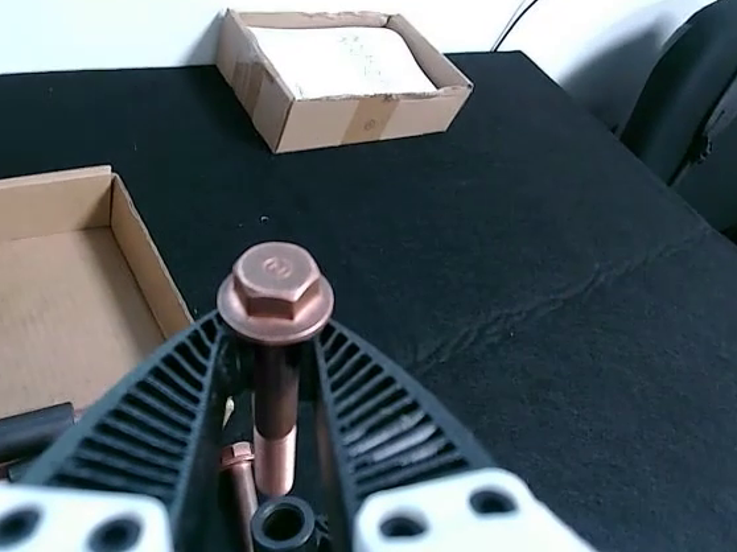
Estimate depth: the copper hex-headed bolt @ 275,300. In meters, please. 0.108
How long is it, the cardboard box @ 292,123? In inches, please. 7.7
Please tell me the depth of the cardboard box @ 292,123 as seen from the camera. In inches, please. 15.9
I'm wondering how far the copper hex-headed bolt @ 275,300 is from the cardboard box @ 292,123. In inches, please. 12.1
